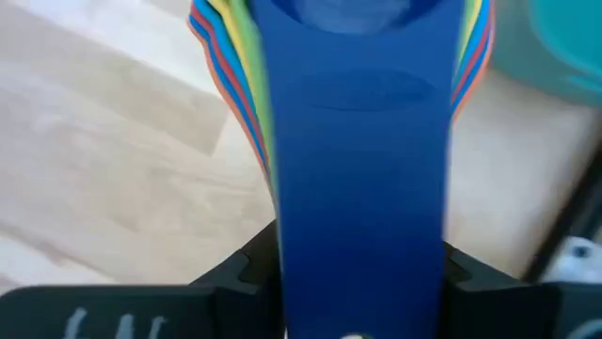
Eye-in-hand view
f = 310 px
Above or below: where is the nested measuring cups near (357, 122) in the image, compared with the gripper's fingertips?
above
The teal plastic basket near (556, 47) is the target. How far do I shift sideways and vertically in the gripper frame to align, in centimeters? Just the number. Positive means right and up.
+12.9, +6.1
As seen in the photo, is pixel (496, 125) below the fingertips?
no
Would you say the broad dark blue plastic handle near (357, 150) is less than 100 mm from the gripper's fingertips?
yes
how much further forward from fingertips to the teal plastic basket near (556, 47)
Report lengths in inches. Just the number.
3.3
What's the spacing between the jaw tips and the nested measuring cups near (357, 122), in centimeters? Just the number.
5.8
